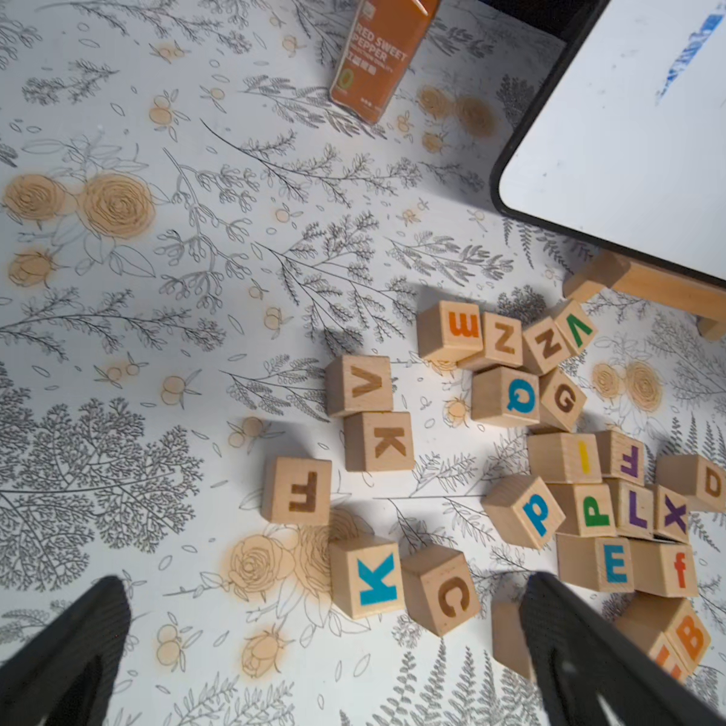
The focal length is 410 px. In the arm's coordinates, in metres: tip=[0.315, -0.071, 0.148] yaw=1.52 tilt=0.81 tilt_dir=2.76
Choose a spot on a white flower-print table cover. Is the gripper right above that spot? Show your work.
White flower-print table cover: at (74, 230)
Spot straight below the gripper: (240, 535)
Offset right in the image ~ -0.099 m
Offset up in the image ~ 0.151 m
Image right, in the arm's axes = (cos(yaw), sin(yaw)) = (cos(1.52), sin(1.52)) = (0.051, 0.999)
Image up, in the arm's axes = (-sin(yaw), cos(yaw)) = (-0.999, 0.051)
Move = offset right * image right + offset up * image up = -0.099 * (0.051, 0.999) + 0.151 * (-0.999, 0.051) = (-0.156, -0.091) m
Goal = tip + move = (0.315, -0.071) + (-0.156, -0.091) = (0.159, -0.162) m
Distance to move = sqrt((-0.156)**2 + (-0.091)**2) = 0.181 m
Lined up (within 0.02 m)? 0.181 >= 0.02, so no
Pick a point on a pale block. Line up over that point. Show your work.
Pale block: at (357, 376)
Spot straight below the gripper: (240, 535)
Offset right in the image ~ 0.056 m
Offset up in the image ~ 0.078 m
Image right, in the arm's axes = (cos(yaw), sin(yaw)) = (cos(1.52), sin(1.52)) = (0.051, 0.999)
Image up, in the arm's axes = (-sin(yaw), cos(yaw)) = (-0.999, 0.051)
Move = offset right * image right + offset up * image up = 0.056 * (0.051, 0.999) + 0.078 * (-0.999, 0.051) = (-0.075, 0.060) m
Goal = tip + move = (0.315, -0.071) + (-0.075, 0.060) = (0.240, -0.011) m
Distance to move = sqrt((-0.075)**2 + 0.060**2) = 0.096 m
Lined up to begin with (within 0.02 m)? 0.096 >= 0.02, so no
